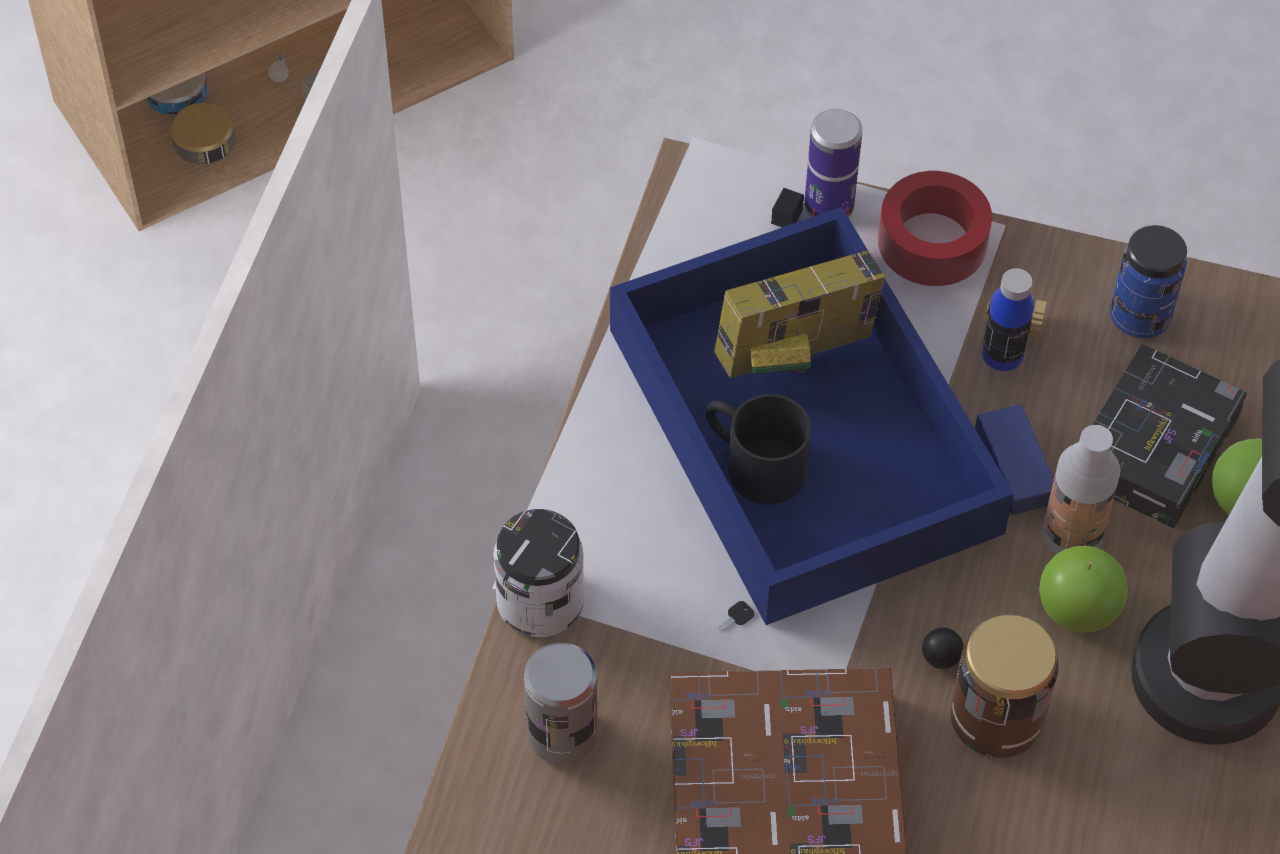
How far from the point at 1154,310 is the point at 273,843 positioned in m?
1.195

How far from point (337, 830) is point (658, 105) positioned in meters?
1.156

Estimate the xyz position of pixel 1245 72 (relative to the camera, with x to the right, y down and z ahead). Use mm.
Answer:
(839, -491, 3984)

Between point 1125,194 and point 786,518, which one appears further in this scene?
point 1125,194

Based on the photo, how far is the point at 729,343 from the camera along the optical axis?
284.7 cm

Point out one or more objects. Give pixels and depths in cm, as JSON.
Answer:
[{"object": "mug", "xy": [765, 446], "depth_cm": 287.7}, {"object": "jar", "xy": [1149, 281], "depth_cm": 287.7}]

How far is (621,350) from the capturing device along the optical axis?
2945 millimetres

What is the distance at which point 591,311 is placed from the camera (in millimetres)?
3751

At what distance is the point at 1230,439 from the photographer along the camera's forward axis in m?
2.894

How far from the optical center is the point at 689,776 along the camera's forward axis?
2.622m

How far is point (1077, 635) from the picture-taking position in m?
2.768

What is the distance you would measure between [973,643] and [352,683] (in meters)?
1.059

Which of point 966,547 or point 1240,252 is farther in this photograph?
point 1240,252

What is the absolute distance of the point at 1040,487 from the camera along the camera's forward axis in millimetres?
2827

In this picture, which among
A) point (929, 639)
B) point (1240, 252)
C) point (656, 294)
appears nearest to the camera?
point (929, 639)

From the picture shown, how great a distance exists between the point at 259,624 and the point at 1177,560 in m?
1.070

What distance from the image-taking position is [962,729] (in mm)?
2682

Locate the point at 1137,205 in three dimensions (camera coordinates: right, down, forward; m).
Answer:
(0.667, -0.297, 3.854)
